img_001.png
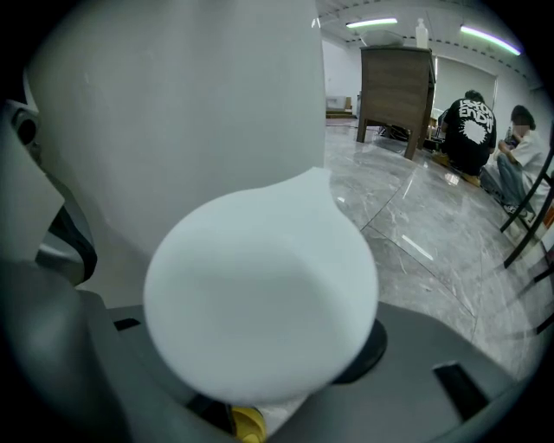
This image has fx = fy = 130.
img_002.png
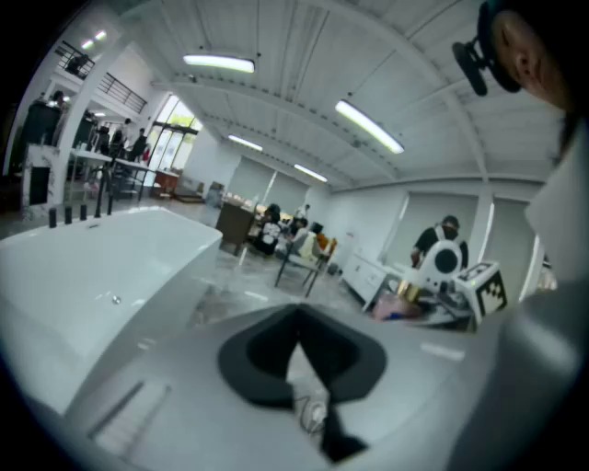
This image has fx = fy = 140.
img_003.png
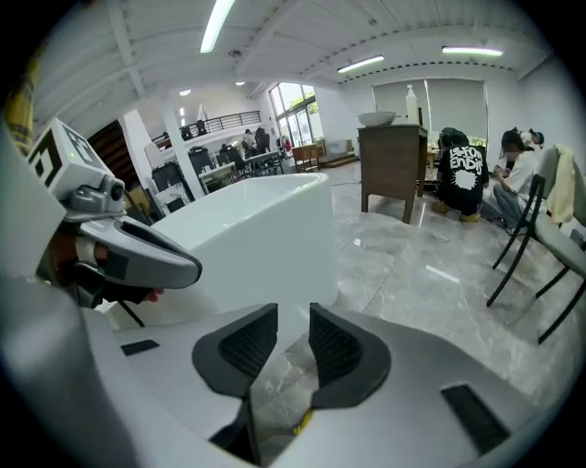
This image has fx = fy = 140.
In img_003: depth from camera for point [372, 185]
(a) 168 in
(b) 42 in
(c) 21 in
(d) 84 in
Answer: (b) 42 in
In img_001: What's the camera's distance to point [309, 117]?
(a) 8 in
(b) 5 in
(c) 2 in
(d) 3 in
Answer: (a) 8 in
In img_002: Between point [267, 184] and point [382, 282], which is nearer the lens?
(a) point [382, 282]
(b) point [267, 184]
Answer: (a) point [382, 282]
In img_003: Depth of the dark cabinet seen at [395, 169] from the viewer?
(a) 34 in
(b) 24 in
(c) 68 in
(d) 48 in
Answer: (a) 34 in
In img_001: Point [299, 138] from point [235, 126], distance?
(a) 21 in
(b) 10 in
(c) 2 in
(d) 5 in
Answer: (d) 5 in
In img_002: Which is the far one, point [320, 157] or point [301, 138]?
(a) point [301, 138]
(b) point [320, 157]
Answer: (b) point [320, 157]
